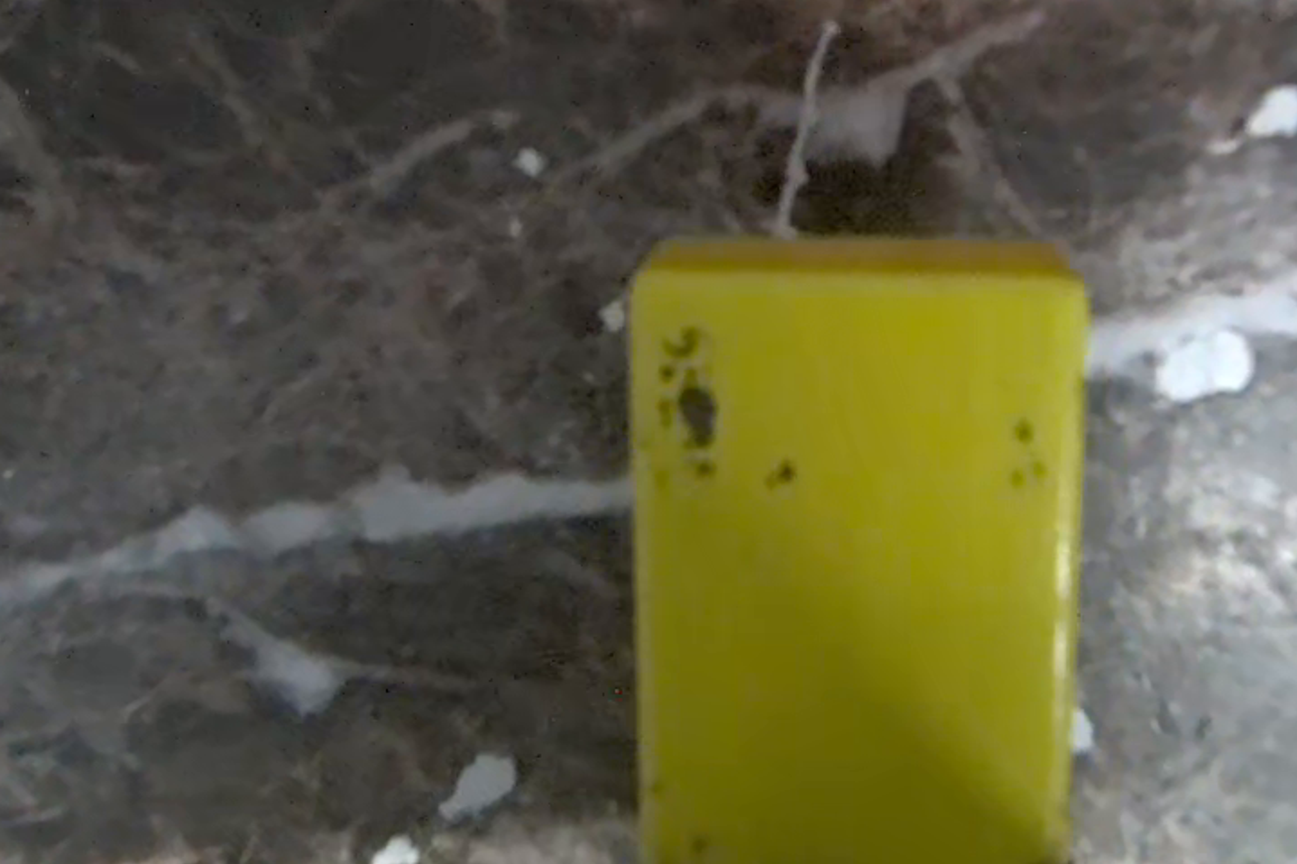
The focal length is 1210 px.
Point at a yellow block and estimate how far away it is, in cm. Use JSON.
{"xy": [859, 377], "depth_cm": 7.5}
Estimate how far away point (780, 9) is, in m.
0.10
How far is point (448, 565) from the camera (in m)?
0.11
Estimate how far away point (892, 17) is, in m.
0.10
